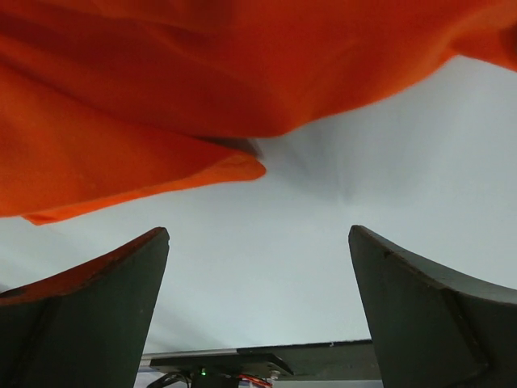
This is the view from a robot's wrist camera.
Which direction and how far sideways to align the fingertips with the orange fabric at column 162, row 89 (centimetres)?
left by 3.6
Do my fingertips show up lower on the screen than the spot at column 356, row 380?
no
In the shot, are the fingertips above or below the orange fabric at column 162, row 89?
below
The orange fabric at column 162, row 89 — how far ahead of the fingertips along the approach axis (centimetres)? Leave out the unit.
2.9
